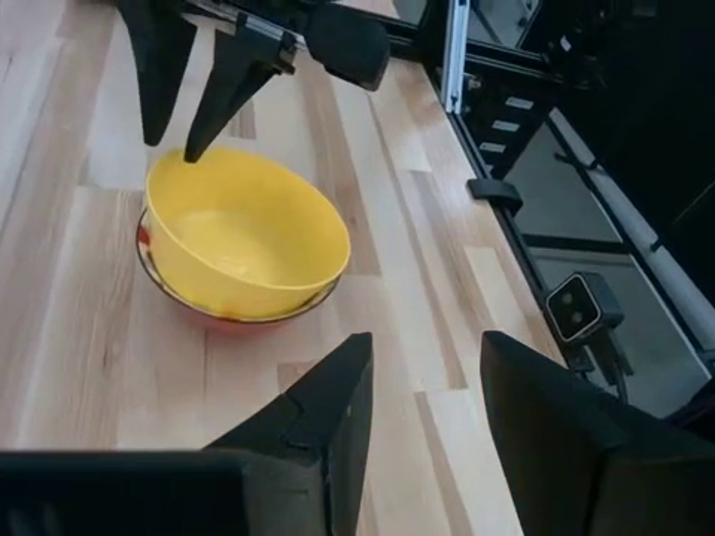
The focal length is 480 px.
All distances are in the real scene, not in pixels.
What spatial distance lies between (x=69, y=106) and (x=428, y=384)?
0.362 metres

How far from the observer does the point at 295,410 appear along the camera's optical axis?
0.069 m

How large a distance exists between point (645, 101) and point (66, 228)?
2.479 meters

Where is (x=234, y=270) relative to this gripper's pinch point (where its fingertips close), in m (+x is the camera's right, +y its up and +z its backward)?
(-0.095, 0.019, -0.205)

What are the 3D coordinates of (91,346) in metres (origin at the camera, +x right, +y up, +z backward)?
(-0.153, -0.045, -0.286)

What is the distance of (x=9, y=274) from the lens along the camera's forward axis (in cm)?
30.0

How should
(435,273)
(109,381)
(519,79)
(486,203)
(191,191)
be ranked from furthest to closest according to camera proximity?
(519,79) → (486,203) → (435,273) → (191,191) → (109,381)

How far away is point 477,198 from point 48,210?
0.366m

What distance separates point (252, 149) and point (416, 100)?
0.788 ft

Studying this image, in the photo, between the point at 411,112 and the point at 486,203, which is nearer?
the point at 486,203

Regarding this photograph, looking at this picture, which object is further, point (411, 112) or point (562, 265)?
point (562, 265)

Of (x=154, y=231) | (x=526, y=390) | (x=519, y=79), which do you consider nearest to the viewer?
(x=526, y=390)

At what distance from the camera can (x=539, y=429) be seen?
0.074 metres

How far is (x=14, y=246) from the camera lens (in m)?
0.312

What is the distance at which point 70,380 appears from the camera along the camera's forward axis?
271 mm

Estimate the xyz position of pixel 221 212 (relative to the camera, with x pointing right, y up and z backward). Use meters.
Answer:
(-0.090, 0.037, -0.326)

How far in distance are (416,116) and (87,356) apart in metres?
0.421

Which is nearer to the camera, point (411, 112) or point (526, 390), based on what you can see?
point (526, 390)

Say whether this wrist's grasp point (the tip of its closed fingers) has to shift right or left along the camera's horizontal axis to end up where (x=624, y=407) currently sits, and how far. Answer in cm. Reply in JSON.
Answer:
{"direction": "right", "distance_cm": 2.2}

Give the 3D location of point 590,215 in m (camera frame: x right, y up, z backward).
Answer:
(1.081, 0.245, -2.165)

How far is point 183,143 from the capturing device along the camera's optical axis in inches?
16.42

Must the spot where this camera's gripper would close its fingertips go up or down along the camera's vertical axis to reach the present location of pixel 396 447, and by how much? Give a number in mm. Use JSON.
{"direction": "down", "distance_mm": 92}

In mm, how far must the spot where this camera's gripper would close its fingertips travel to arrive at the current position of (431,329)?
261

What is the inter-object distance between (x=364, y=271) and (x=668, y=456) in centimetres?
33.1

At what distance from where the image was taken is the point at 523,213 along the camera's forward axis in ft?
6.623

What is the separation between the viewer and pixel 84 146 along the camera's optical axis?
1.255 feet

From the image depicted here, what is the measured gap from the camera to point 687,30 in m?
1.947
